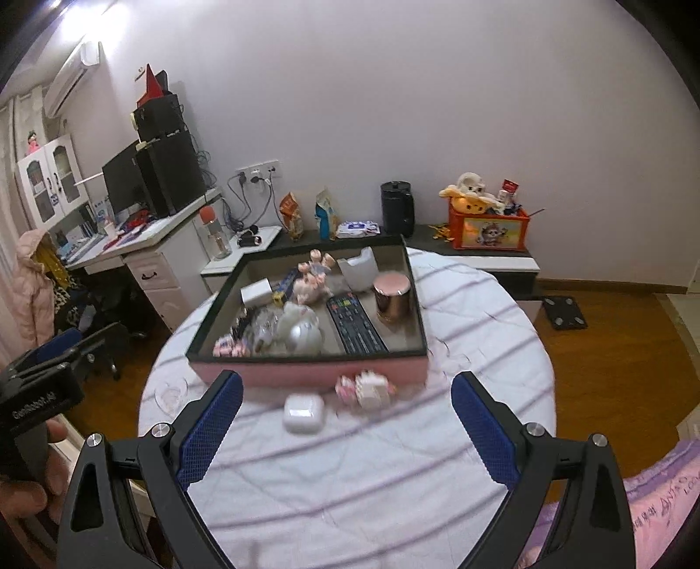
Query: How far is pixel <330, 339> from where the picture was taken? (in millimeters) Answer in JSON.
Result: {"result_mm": 342}
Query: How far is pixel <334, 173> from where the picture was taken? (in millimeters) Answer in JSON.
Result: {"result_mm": 1128}
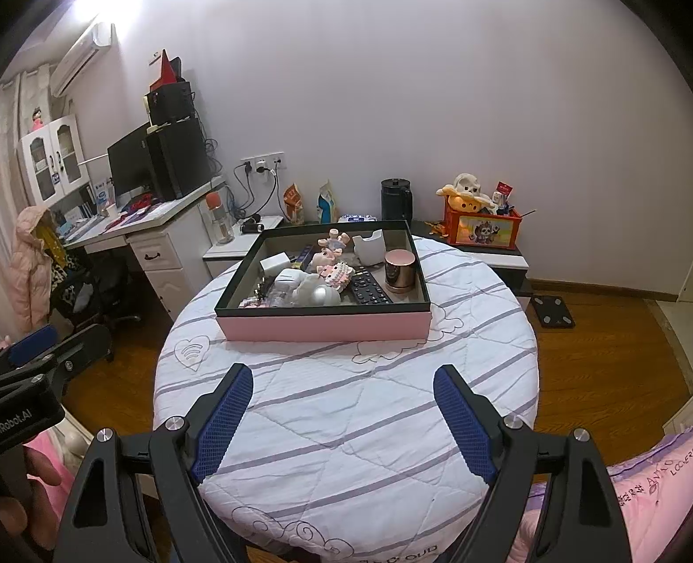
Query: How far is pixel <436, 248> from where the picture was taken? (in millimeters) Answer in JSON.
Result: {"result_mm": 499}
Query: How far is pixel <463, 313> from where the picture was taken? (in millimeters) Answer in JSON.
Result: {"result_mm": 358}
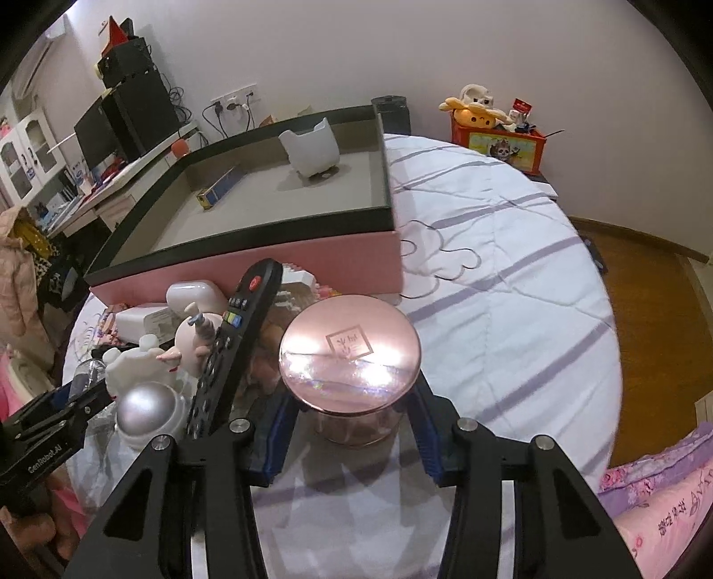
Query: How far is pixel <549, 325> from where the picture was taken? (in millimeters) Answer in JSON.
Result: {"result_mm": 129}
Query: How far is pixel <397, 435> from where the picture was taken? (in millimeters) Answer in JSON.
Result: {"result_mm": 114}
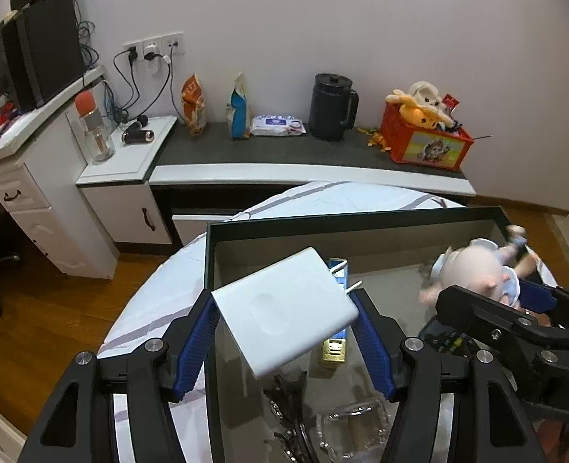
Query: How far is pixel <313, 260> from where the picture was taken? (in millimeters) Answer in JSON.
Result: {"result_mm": 109}
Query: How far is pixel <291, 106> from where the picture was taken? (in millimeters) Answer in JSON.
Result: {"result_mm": 909}
